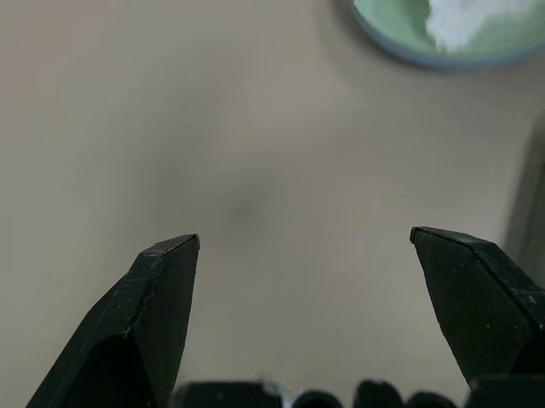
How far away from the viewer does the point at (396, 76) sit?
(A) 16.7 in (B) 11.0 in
B
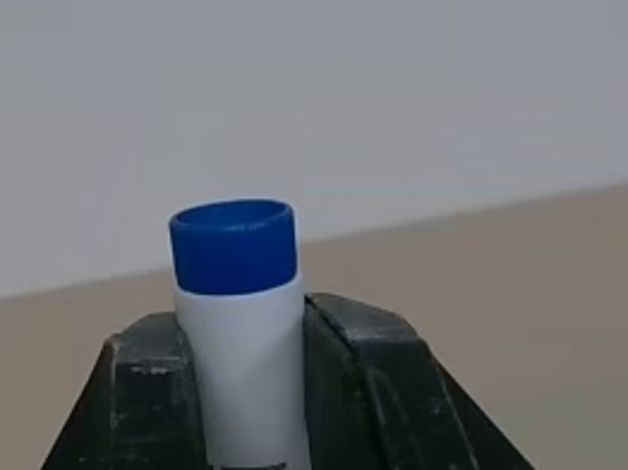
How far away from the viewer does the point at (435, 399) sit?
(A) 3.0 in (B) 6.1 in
A
